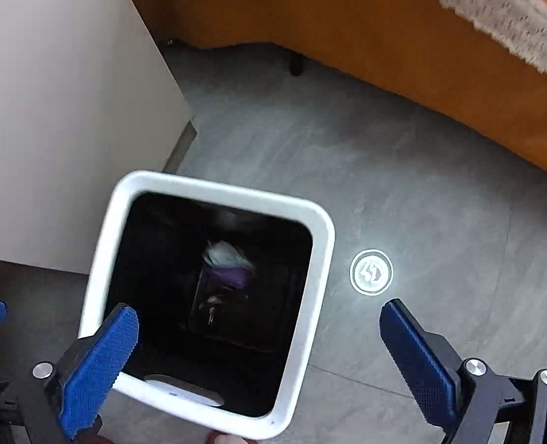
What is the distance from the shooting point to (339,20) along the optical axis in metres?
0.356

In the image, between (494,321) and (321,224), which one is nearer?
(321,224)

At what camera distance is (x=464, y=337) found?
474 mm

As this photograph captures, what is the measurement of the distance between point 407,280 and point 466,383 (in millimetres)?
490

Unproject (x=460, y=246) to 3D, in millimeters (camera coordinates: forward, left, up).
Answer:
(515, -373, -48)

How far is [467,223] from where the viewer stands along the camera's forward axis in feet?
1.719

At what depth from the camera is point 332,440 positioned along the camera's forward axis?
17.53 inches

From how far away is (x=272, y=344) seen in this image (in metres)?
0.471

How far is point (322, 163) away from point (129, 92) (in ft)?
1.221

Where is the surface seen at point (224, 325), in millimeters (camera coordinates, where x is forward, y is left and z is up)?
(488, 82, -177)

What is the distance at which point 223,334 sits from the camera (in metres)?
0.484

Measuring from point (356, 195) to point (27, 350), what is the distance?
33.51 inches

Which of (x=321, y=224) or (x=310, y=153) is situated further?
(x=310, y=153)

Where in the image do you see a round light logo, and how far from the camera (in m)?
(371,271), 0.519 m

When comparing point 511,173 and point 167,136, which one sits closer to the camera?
point 167,136

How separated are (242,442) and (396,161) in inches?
24.14

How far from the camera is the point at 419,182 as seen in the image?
0.550 m

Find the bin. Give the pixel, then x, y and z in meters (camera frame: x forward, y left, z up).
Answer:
(321, 275), at (0.233, -0.038, -0.042)

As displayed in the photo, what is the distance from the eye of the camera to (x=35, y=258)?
26.8cm
